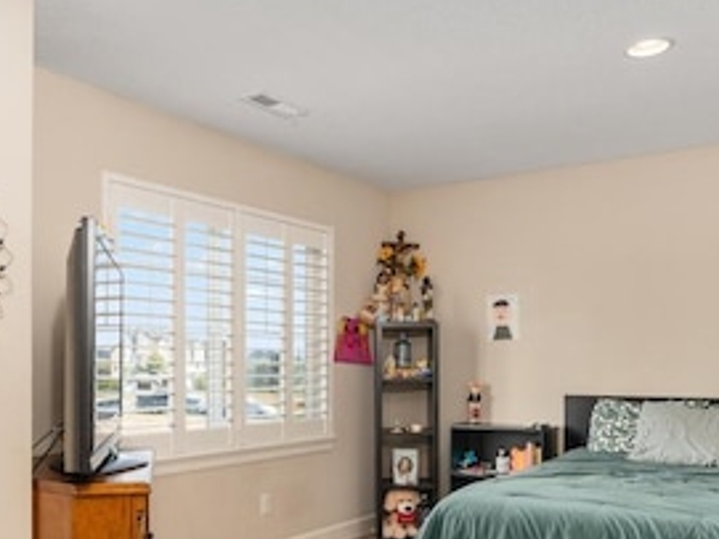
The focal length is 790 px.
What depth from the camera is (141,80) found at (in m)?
3.77

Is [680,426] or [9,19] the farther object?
[680,426]

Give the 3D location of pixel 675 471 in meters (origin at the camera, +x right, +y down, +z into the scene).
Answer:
(1.55, 1.00, 3.82)

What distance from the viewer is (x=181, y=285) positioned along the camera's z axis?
4.16 meters

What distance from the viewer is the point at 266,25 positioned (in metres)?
3.16

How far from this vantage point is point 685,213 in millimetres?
4852

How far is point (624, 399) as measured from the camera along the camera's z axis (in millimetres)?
4833

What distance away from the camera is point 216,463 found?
4.24 meters

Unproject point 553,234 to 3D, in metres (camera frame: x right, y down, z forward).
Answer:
(1.27, -0.21, 5.30)

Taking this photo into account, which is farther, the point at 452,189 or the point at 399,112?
the point at 452,189

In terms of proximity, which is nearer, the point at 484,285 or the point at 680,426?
the point at 680,426

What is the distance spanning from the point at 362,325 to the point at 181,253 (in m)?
1.63

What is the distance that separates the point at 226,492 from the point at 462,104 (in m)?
2.41

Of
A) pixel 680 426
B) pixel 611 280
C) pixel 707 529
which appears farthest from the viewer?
pixel 611 280

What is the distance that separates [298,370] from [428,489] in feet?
4.17

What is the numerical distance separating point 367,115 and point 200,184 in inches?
38.3

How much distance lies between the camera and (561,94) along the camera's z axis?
3.92 meters

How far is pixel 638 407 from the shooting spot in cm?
468

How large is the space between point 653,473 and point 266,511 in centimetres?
219

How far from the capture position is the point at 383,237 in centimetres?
586

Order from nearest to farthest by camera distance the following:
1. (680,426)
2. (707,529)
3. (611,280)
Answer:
(707,529) < (680,426) < (611,280)

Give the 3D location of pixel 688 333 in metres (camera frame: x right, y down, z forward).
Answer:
(1.97, 0.40, 4.76)

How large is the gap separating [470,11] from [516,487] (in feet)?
6.17
